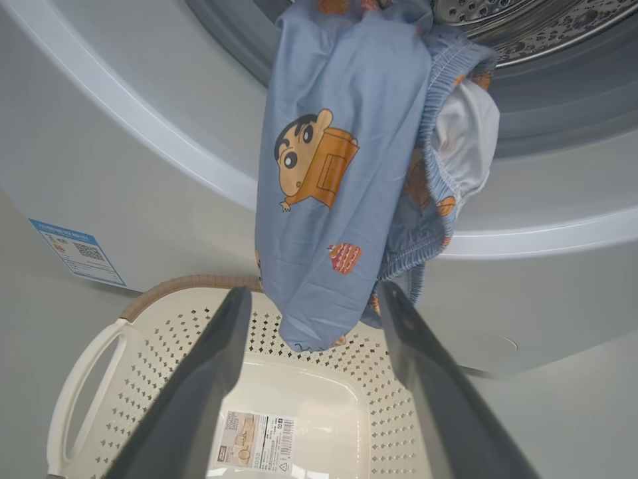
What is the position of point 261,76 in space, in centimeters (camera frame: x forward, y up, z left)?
(19.9, 9.9, 3.5)

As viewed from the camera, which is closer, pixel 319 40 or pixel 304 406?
pixel 319 40

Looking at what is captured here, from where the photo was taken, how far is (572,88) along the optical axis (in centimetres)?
18.3

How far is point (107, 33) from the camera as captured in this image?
184 millimetres

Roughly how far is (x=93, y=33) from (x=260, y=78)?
0.099 m

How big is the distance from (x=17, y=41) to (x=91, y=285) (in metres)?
0.273

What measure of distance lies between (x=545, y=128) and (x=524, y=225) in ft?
0.251

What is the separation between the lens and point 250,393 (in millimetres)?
360

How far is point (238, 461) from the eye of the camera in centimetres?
32.4

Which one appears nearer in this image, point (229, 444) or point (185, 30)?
point (185, 30)

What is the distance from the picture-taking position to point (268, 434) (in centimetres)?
34.3

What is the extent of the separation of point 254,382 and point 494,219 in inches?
11.81

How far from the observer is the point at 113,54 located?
19.2 centimetres

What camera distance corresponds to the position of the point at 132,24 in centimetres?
18.4

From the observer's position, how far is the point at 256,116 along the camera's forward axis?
0.221 metres

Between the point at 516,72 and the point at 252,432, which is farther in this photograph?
the point at 252,432

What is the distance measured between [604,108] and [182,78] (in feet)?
0.827

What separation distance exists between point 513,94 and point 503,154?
0.134 ft

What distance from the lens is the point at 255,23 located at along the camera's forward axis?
17.6 cm

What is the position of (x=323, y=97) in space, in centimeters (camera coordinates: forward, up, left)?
(15.3, 6.6, -0.2)

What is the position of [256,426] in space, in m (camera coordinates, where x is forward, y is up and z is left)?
(0.343, -0.205, 0.069)
